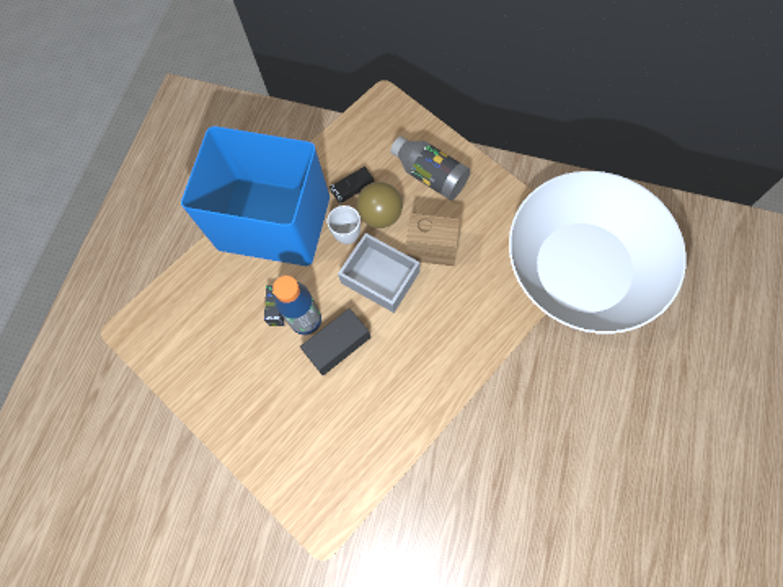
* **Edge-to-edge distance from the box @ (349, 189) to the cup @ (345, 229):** 3 centimetres
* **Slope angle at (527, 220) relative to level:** 56 deg
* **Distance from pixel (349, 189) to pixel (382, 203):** 8 centimetres
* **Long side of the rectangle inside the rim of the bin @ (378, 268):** 8 centimetres
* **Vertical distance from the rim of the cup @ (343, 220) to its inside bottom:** 4 centimetres
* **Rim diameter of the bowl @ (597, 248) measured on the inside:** 23 centimetres
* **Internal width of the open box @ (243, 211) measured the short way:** 12 centimetres
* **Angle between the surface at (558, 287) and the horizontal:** 1 deg
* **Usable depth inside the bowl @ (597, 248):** 7 centimetres
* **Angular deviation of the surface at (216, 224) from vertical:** 0 deg
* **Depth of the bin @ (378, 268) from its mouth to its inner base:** 3 centimetres
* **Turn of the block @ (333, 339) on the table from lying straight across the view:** 39 deg
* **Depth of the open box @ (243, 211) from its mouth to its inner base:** 13 centimetres
